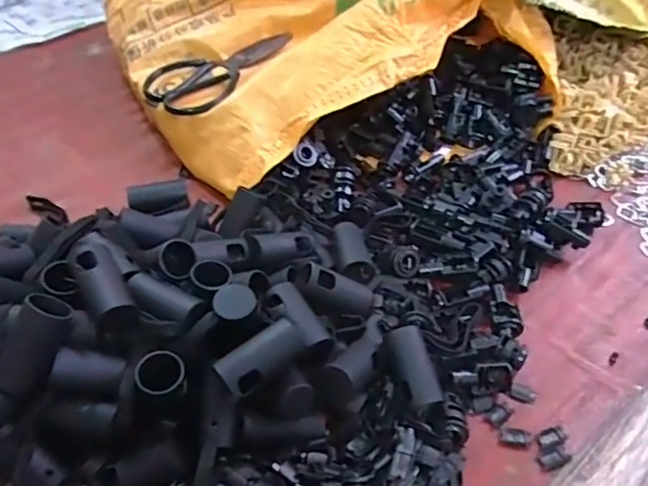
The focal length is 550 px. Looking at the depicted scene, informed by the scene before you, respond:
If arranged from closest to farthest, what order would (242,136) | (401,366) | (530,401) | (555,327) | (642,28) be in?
1. (401,366)
2. (530,401)
3. (555,327)
4. (242,136)
5. (642,28)

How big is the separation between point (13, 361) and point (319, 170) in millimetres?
355

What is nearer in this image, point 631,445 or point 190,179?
point 631,445

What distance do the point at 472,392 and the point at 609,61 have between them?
53.1 cm

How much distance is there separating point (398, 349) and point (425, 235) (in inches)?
6.01

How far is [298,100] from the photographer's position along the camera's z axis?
0.599 meters

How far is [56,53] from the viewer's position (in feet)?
2.634

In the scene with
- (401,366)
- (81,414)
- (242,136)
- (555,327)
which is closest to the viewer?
(81,414)

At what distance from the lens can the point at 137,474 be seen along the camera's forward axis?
35.5 centimetres

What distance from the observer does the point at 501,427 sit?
1.433ft

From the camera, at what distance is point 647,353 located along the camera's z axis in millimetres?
488

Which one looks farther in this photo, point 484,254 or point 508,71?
point 508,71

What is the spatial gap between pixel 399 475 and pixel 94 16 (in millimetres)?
849

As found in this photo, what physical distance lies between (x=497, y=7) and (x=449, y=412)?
1.732 ft

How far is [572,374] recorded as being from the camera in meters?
0.474

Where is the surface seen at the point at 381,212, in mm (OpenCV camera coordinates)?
(58, -30, 561)

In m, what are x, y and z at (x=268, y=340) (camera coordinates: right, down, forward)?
(-0.038, 0.067, 0.372)

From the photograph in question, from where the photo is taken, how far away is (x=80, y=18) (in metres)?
0.878

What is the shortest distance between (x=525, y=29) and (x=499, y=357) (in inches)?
17.01

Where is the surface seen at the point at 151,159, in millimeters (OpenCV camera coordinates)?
(-205, -98, 650)

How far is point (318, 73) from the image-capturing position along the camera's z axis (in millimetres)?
603

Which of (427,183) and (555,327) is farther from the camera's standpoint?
(427,183)

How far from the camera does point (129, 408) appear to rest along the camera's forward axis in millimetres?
358
